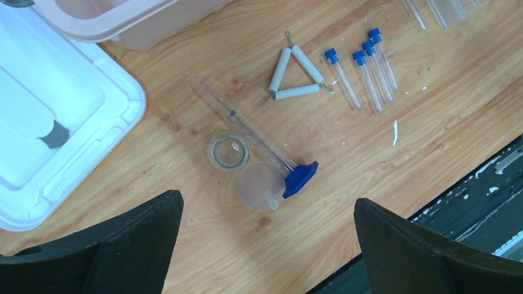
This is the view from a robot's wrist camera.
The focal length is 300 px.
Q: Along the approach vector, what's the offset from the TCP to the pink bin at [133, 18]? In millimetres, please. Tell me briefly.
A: Looks like 128 mm.
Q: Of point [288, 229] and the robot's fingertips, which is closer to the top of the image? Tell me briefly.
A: The robot's fingertips are nearer the top of the image than point [288, 229].
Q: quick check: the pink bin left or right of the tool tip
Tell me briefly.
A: Left, as far as I can tell.
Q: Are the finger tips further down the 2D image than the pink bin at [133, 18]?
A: Yes.
